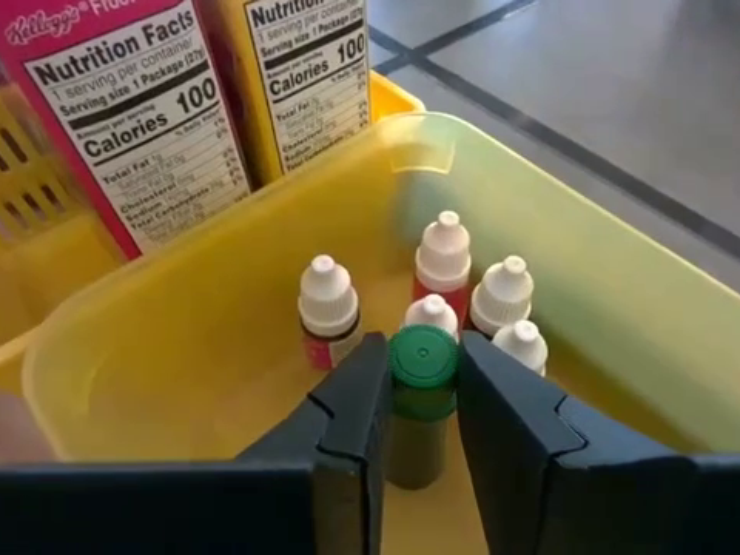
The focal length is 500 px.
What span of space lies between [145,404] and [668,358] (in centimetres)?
13.7

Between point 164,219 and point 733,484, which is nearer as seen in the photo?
point 733,484

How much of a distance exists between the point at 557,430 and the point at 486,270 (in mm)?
92

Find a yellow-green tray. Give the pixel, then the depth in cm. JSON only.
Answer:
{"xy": [187, 380], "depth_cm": 14.7}

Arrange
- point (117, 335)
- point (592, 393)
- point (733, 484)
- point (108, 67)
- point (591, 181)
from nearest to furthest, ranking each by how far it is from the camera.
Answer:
1. point (733, 484)
2. point (108, 67)
3. point (117, 335)
4. point (592, 393)
5. point (591, 181)

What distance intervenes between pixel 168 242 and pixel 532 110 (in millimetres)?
1733

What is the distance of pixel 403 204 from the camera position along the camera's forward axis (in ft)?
0.529

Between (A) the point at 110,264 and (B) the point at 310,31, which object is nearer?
(B) the point at 310,31

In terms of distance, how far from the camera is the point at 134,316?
12.4cm

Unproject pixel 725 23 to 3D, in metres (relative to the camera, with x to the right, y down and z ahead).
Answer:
(1.434, -1.022, 1.948)

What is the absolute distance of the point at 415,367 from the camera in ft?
0.328

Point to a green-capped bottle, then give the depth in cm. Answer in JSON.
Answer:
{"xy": [423, 370], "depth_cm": 10.0}

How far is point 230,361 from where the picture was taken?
15.6 centimetres

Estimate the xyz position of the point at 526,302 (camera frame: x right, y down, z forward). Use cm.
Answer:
(4.3, 0.7, 13.5)

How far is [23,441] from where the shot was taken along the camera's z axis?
159 millimetres

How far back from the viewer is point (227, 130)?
0.427 feet

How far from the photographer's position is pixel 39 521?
0.116ft

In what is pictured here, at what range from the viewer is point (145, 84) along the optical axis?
10.7cm

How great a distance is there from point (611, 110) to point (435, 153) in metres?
1.768
